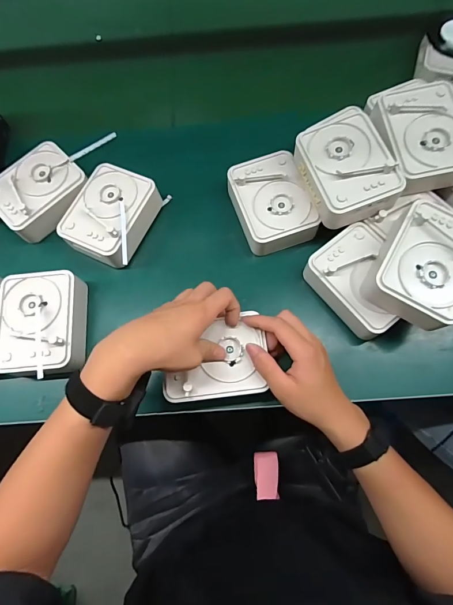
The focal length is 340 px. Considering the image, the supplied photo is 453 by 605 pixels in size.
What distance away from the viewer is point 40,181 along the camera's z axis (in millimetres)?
487

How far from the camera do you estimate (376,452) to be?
1.180ft

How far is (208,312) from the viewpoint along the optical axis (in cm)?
36.5

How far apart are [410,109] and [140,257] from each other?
0.40m

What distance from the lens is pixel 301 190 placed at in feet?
1.50

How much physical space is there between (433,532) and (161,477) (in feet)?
1.20

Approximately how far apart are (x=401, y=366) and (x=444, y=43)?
52.6 cm

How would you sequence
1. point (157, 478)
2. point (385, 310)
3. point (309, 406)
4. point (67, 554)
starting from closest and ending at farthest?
point (309, 406), point (385, 310), point (157, 478), point (67, 554)

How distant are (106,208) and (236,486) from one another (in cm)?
45.1

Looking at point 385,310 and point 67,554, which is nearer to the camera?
point 385,310

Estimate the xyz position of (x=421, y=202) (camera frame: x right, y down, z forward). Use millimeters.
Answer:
(220, -112, 388)

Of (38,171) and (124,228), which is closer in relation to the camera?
(124,228)

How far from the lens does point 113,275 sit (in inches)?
19.29

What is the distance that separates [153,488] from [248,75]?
2.438 ft

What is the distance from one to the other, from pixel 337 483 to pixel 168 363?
0.792ft

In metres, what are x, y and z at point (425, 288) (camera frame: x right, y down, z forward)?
(0.213, -0.015, 0.368)

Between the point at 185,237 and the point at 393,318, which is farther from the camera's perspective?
the point at 185,237

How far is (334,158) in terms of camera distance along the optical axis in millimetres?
424

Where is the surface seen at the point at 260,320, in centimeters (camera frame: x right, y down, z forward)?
(3.8, 2.1, 39.2)

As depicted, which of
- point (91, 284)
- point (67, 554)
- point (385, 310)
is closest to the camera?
point (385, 310)

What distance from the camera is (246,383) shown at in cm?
39.2

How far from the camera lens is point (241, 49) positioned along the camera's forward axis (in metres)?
0.65

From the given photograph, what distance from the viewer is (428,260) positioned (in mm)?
373
